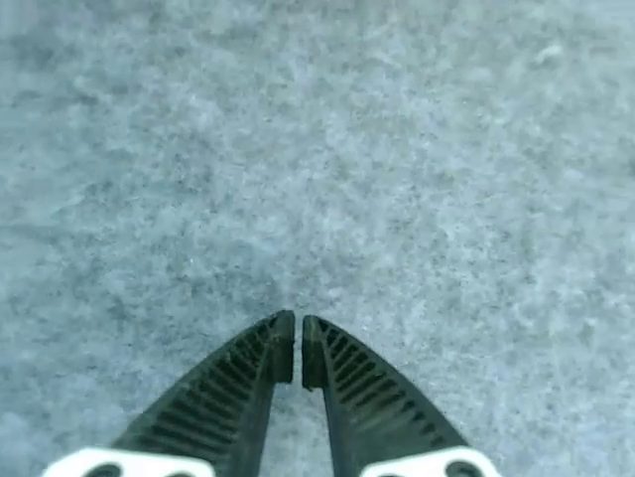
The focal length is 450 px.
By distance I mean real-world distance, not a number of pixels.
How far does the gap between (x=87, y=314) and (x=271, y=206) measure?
64 millimetres

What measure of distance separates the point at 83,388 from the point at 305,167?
94 millimetres

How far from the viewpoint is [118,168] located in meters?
0.144

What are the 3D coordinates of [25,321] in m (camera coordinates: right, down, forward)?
(-0.092, 0.025, 0.135)

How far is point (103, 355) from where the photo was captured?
135 mm

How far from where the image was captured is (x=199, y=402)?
90mm

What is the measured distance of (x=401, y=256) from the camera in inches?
5.61

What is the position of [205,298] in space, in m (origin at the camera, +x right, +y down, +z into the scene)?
(-0.038, 0.018, 0.138)

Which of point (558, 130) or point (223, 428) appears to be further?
point (558, 130)

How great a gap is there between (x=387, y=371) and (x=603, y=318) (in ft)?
0.281

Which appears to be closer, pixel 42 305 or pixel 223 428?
pixel 223 428

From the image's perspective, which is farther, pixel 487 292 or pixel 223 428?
pixel 487 292

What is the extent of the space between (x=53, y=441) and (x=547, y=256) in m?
0.161

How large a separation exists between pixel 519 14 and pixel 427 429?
14.4 centimetres

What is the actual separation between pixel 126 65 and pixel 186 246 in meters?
0.064

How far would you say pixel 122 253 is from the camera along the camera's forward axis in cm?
14.0

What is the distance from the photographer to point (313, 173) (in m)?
0.145

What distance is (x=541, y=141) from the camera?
0.495ft

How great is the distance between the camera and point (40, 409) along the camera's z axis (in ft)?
0.432

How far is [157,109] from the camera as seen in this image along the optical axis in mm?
147

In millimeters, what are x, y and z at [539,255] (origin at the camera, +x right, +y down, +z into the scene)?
(68, 5, 145)
